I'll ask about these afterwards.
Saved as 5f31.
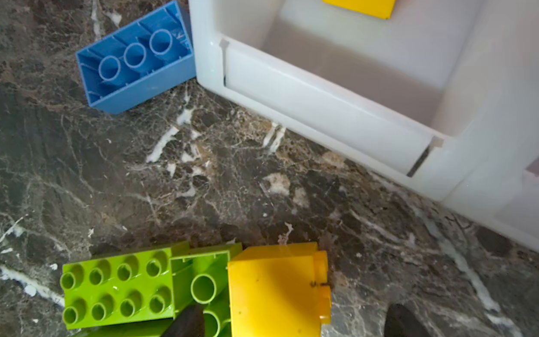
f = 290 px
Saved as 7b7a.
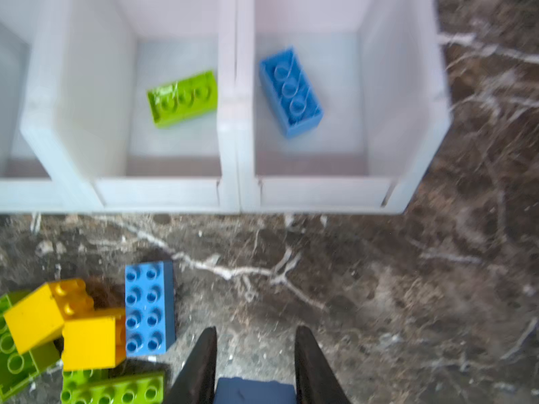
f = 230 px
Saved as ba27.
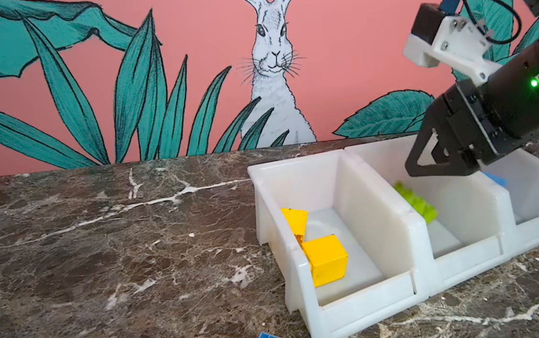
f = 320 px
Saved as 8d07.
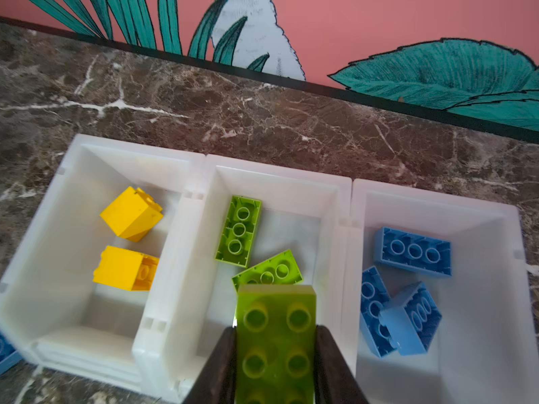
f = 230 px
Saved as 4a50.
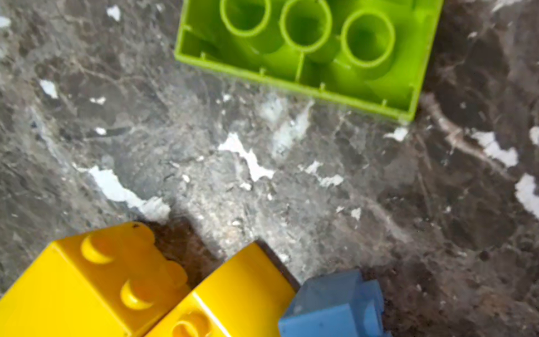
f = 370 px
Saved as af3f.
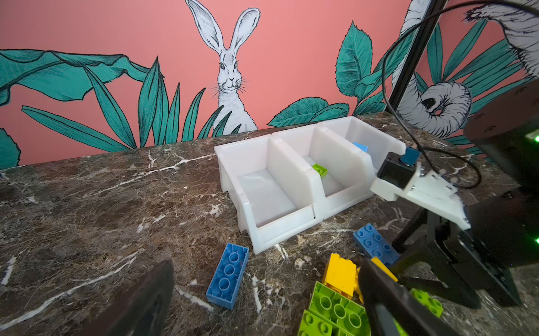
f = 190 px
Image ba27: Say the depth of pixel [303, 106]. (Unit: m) ~0.578 m
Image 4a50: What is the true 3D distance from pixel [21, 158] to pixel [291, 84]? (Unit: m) ~0.107 m
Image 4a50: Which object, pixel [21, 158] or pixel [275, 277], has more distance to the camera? Pixel [21, 158]
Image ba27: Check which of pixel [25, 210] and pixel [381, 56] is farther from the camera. Pixel [381, 56]
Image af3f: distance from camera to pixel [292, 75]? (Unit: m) ~0.564 m
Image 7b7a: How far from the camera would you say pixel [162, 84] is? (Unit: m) ~0.217 m
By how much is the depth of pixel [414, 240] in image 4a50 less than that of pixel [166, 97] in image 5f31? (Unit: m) 0.068 m
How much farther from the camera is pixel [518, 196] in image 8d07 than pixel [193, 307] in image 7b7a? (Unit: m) 0.059 m
